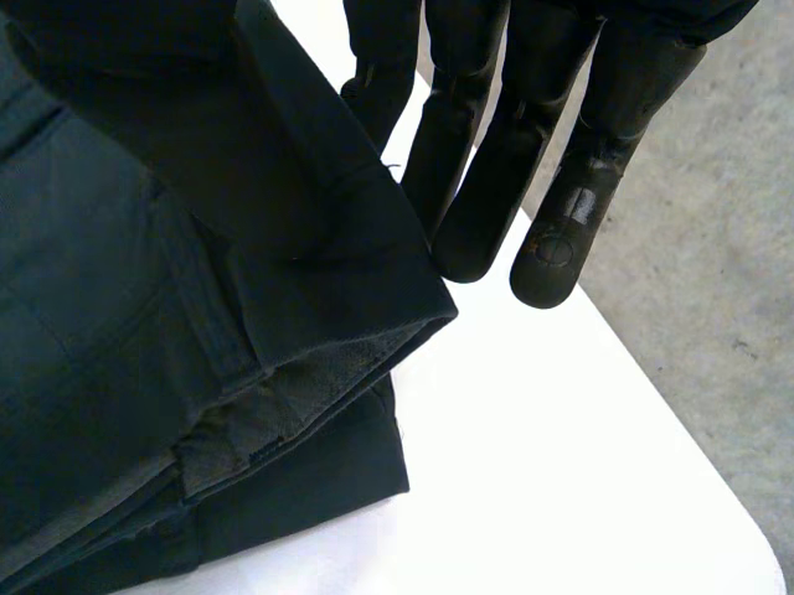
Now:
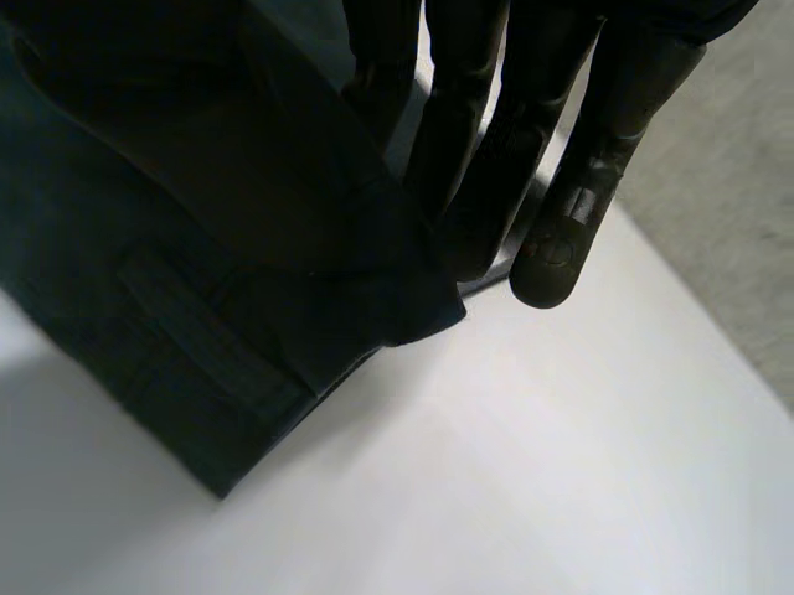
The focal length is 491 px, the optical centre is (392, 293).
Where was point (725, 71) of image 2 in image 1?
[695, 173]
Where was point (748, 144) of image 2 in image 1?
[719, 248]
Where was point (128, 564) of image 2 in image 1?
out of view
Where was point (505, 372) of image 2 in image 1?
[385, 546]
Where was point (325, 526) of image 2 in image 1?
out of view
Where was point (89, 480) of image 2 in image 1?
out of view
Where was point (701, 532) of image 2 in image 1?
out of view
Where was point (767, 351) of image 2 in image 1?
[739, 464]
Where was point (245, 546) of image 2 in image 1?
out of view
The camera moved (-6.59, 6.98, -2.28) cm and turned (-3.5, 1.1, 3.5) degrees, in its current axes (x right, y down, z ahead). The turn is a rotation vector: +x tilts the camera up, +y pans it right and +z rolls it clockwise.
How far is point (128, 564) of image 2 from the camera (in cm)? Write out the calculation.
In image 1: out of view, so can't triangulate
Depth by eye ≈ 13.0 cm
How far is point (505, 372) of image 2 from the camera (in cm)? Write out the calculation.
In image 1: (385, 546)
Lens distortion: small
Without the rotation = (385, 546) rotated by (3.5, -1.1, -3.5) degrees = (390, 509)
Disparity in y = 509 − 372 = 137 px
Pixels from centre = 509 − 293 = 216 px
Depth = (focal length × move down − pixels from centre × move ahead) / disparity = (491 × 6.98 − 216 × (-2.28)) / 137 = (3427.18 − (-492.48)) / 137 = 3919.66 / 137 = 28.6 cm
